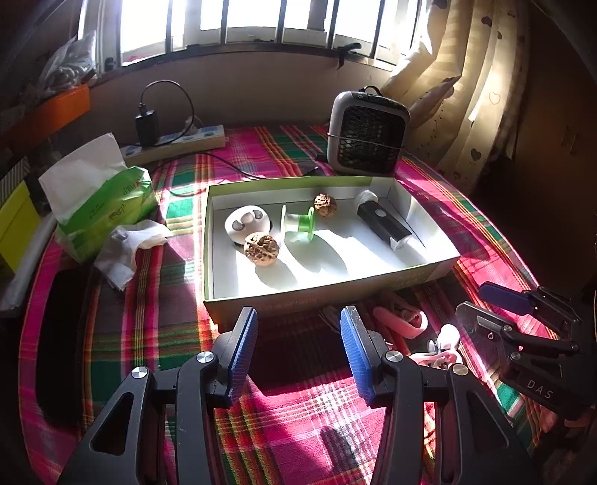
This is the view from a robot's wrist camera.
Pixel (x=301, y=368) sits 5.9 inches from the camera.
As far as I can tell, pixel (x=359, y=435) is 4.6 inches from the camera.
The distance between the lens and pixel (x=385, y=233) is 9.0 inches.
